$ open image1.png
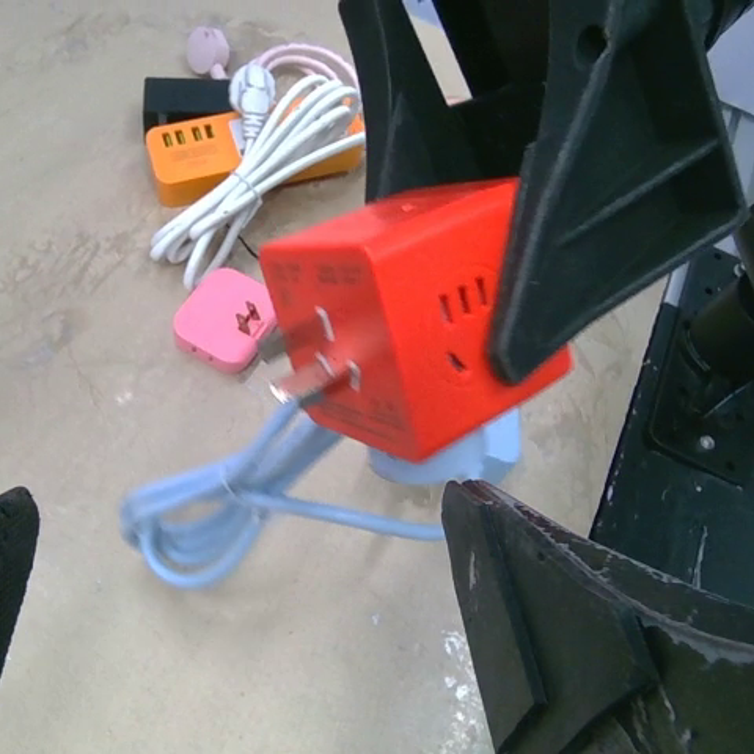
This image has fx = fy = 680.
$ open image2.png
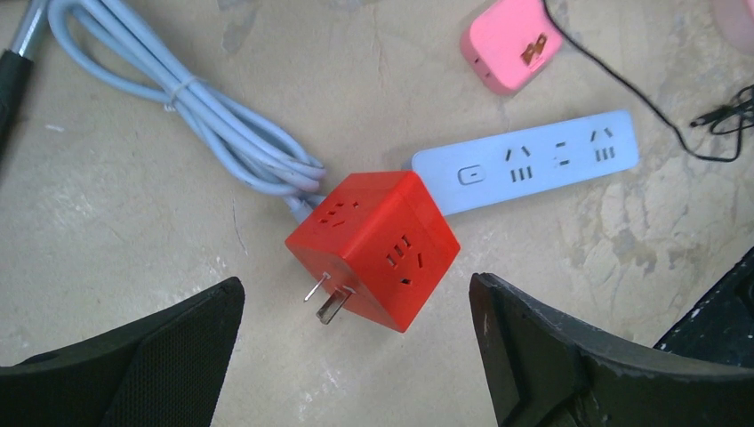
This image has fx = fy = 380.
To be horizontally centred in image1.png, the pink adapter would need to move right.
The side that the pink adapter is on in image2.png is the right.
